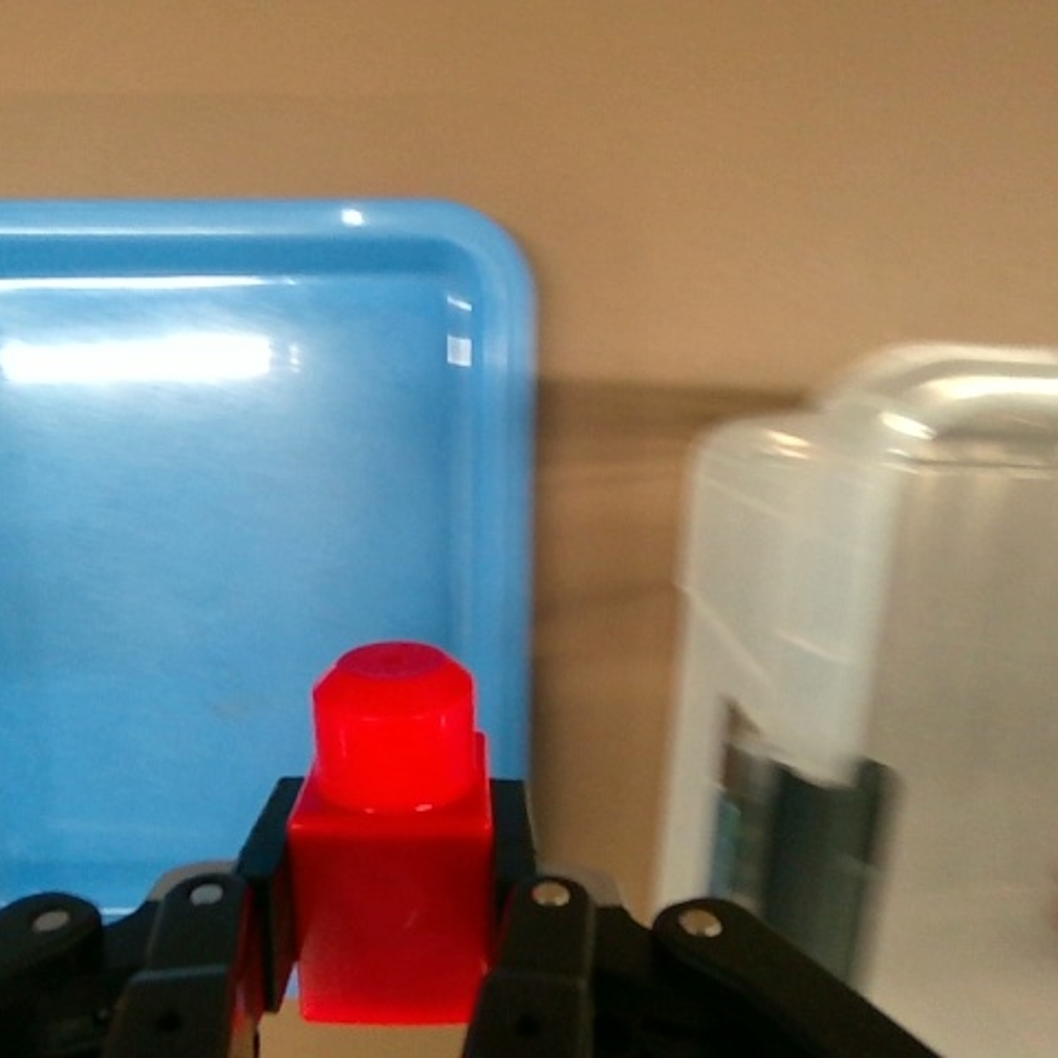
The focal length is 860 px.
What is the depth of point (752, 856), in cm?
22.6
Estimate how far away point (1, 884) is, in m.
0.386
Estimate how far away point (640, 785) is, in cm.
39.2
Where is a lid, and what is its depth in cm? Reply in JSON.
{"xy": [173, 452], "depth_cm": 35.2}
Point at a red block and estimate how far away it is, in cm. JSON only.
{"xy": [389, 827], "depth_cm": 13.1}
